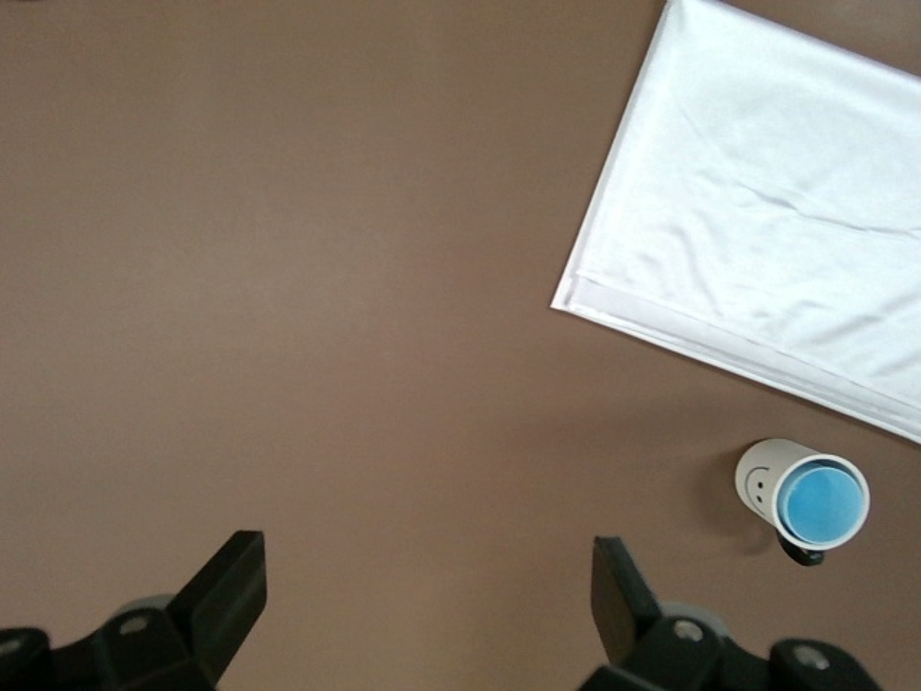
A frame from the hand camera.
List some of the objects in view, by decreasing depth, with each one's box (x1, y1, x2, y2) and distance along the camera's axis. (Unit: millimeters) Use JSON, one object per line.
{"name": "white folded cloth", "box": [553, 0, 921, 442], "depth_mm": 594}
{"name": "white mug", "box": [735, 439, 869, 563], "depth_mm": 524}

